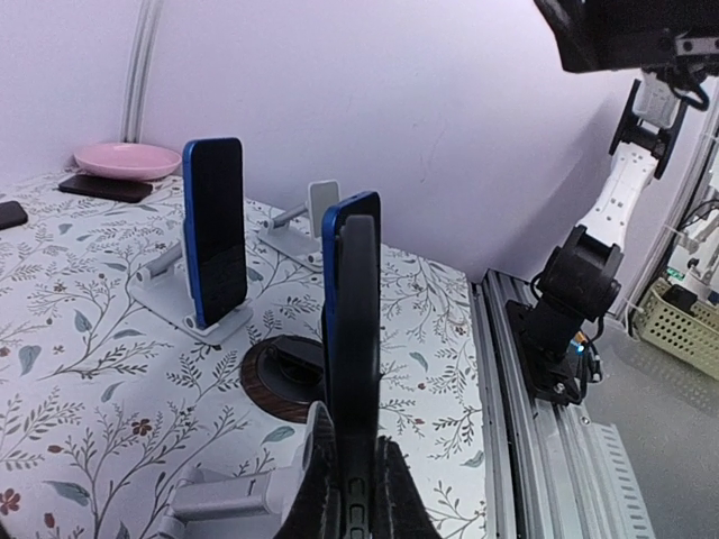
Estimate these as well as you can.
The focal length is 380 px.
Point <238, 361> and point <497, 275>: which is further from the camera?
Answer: Point <497, 275>.
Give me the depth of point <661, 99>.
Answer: 12 inches.
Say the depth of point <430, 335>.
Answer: 16 inches.
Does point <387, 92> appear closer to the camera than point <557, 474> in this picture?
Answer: Nope.
